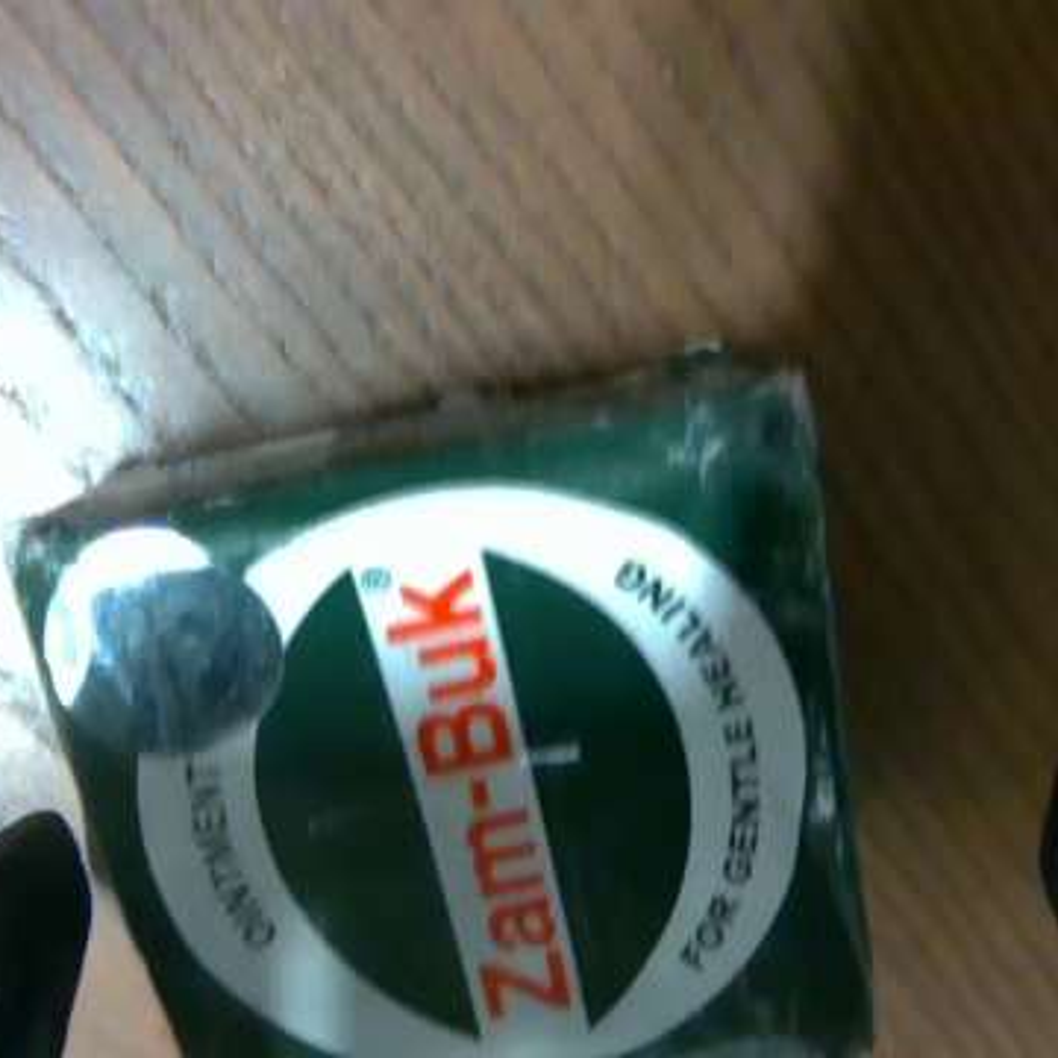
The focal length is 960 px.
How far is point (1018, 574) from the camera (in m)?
0.105
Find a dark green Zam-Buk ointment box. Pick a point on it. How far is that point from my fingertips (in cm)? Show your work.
Where the fingertips would meet: at (533, 875), depth: about 9.5 cm
Dark green Zam-Buk ointment box: at (436, 642), depth: about 7.4 cm
Ahead = object depth - fingertip depth = 7.4 - 9.5 = -2.1 cm
Right of the fingertips: about -0.7 cm
Down from the fingertips: about -2.6 cm
Distance = sqrt(ahead^2 + right^2 + down^2) = sqrt((-2.1)^2 + (-0.7)^2 + (-2.6)^2) = 3.4 cm
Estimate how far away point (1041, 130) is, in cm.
9.3
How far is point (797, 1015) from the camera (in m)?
0.086
